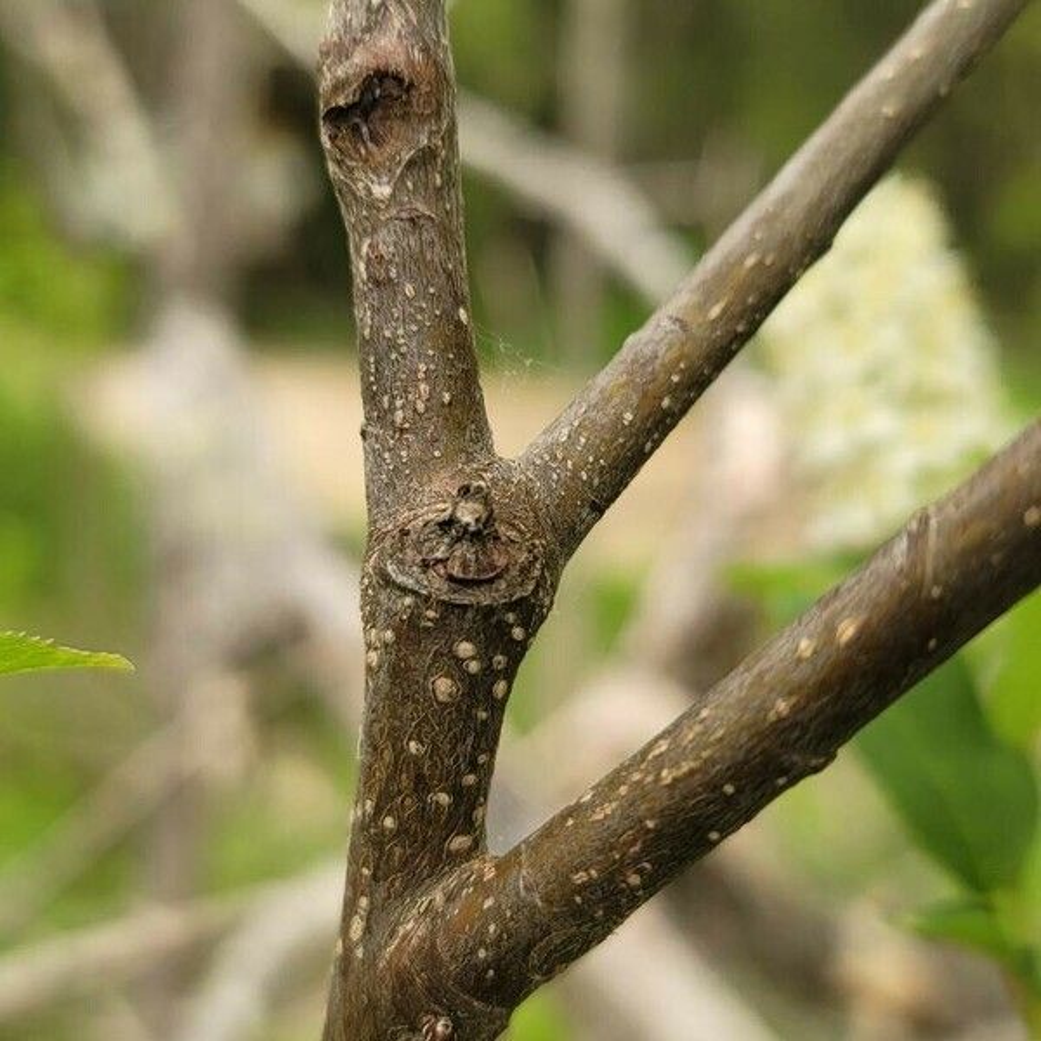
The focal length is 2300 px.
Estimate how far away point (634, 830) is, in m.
0.193
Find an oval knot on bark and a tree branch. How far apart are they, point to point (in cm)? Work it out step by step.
Oval knot on bark: at (464, 552), depth ≈ 20.4 cm
Tree branch: at (757, 729), depth ≈ 18.7 cm
Offset across the image ≈ 2.8 cm
Depth offset = 20.4 − 18.7 = 1.7 cm
Straight-line distance = √(offset across the image² + depth offset²) = √(2.8² + 1.7²) = 3.3 cm
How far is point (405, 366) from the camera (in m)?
0.211
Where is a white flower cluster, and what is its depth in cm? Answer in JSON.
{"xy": [883, 370], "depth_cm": 47.2}
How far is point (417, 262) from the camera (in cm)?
21.0
